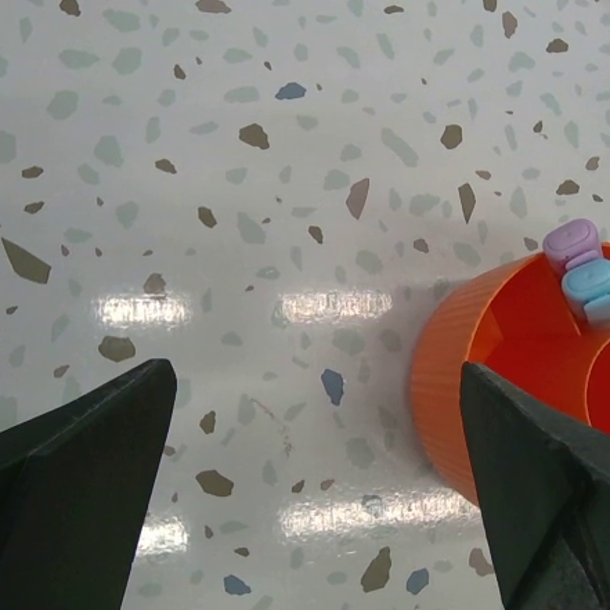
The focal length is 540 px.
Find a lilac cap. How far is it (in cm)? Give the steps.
Pixel: (571, 244)
Endpoints: (545, 255), (598, 233)
Apparent span = √((598 - 545)² + (255 - 233)²) = 57 px
True span ≈ 2.3 cm
Depth = focal length · true span / apparent span = 540 · 2.3 / 57 = 21.8 cm
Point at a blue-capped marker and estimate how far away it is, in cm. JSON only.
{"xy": [592, 285], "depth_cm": 22.3}
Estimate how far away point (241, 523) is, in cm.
29.5
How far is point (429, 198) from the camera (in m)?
0.348
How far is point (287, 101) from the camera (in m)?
0.336
